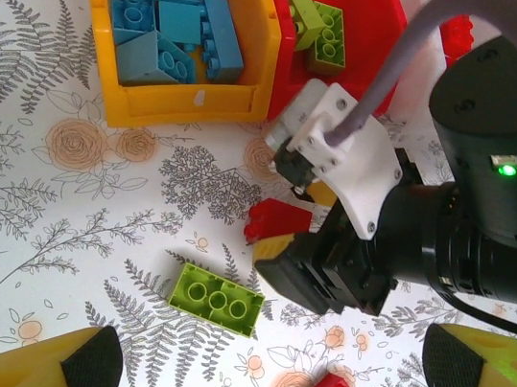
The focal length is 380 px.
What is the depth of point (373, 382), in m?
0.317
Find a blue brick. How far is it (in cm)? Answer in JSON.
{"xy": [149, 59], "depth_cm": 26.5}
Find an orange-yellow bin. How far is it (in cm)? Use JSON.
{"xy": [131, 105], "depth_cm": 25.2}
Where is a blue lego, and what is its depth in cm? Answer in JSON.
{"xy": [221, 55], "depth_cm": 28.8}
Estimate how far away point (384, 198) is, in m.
0.206
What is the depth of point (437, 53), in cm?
31.6
